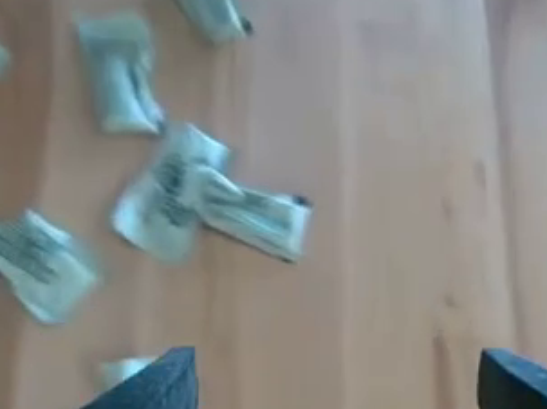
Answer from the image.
> To pick up the thin packet at column 114, row 36, how wide is it across?
1: 2.8 centimeters
2: 4.4 centimeters
1
> Tell me how far into the scene the thin packet at column 114, row 36 sits, measured from the camera.
1: 12.9 centimeters
2: 57.0 centimeters
3: 119.8 centimeters
4: 27.1 centimeters
4
